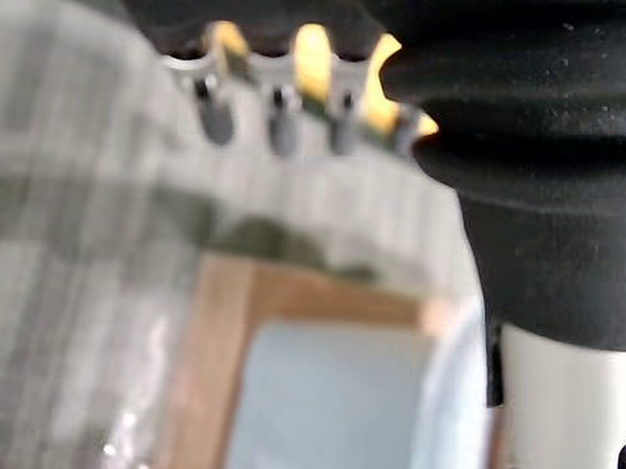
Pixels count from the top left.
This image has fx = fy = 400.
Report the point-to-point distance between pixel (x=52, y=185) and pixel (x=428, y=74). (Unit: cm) around 55.0 cm
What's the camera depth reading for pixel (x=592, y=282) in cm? around 7.0 cm
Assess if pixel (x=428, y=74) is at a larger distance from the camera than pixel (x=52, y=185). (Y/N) N
